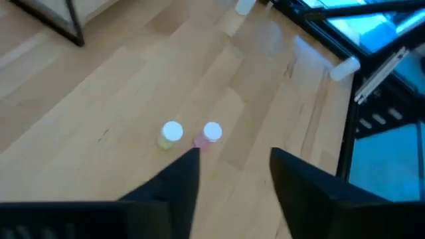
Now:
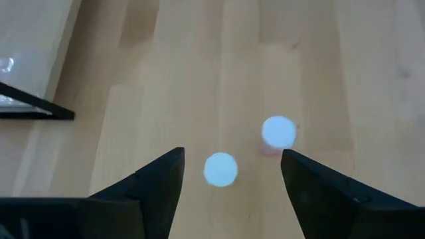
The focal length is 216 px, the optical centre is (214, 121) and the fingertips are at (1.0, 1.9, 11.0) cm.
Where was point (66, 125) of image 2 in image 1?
[71, 47]
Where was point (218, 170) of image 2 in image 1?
[170, 130]
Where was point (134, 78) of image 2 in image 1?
[141, 52]
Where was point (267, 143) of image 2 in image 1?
[205, 132]
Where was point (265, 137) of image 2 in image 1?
[205, 128]
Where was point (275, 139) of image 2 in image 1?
[209, 133]
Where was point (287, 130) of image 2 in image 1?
[218, 132]
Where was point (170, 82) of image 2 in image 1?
[163, 70]
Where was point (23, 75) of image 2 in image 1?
out of view
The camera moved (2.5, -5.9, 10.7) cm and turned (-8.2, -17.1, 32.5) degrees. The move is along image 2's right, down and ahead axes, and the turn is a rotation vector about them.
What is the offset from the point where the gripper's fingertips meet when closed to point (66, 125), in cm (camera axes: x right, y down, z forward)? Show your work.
Same point in image 1: (71, 47)
Lens distortion: small
Without the rotation = (71, 47) rotated by (8.2, 17.1, -32.5) degrees = (123, 90)
Shift in x = 123 - 66 = 57 px
Pixels from centre = 123 - 214 = -91 px
Depth = (focal length × move right - pixels from centre × move ahead) / shift = (216 × 2.5 - (-91) × 10.7) / 57 = (540 - (-973.7)) / 57 = 1513.7 / 57 = 26.6 cm
Right of the camera ≈ -18.6 cm
Down from the camera ≈ 0.6 cm
Offset = (right, down, depth) - fingertips = (-18.6, 0.6, 26.6) - (1.0, 1.9, 11.0) = (-19.6, -1.3, 15.6) cm
If I closed now, would that point be between the fingertips? no
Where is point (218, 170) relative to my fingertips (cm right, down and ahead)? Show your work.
Same point in image 1: (170, 130)
Lens distortion: small
Without the rotation = (170, 130) rotated by (8.2, 17.1, -32.5) degrees = (235, 105)
Shift in y = 105 - 170 = -65 px
Pixels from centre = 105 - 121 = -16 px
Depth = (focal length × move down - pixels from centre × move ahead) / shift = (216 × (-5.9) - (-16) × 10.7) / (-65) = (-1274.4 - (-171.2)) / (-65) = -1103.2 / (-65) = 17.0 cm
Right of the camera = (x - centre x) × depth / focal length = (218 - 214) × 17.0 / 216 = 0.3 cm
Down from the camera = (y - centre y) × depth / focal length = (170 - 121) × 17.0 / 216 = 3.9 cm
Offset = (right, down, depth) - fingertips = (0.3, 3.9, 17.0) - (1.0, 1.9, 11.0) = (-0.7, 2.0, 6.0) cm
If I closed now, would that point be between the fingertips? no
